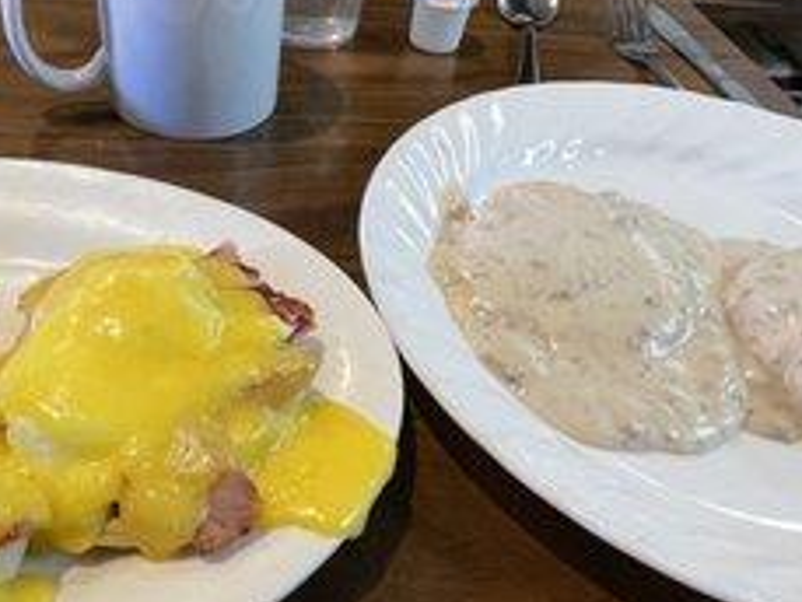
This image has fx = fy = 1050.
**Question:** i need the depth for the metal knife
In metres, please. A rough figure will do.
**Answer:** approx. 0.48m

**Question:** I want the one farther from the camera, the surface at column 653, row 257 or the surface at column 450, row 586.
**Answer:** the surface at column 653, row 257

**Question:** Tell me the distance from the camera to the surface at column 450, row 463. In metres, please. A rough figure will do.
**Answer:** approx. 0.30m

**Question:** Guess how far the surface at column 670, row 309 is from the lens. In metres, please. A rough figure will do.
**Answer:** approx. 0.34m

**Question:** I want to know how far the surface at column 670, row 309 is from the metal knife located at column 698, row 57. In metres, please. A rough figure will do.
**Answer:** approx. 0.19m

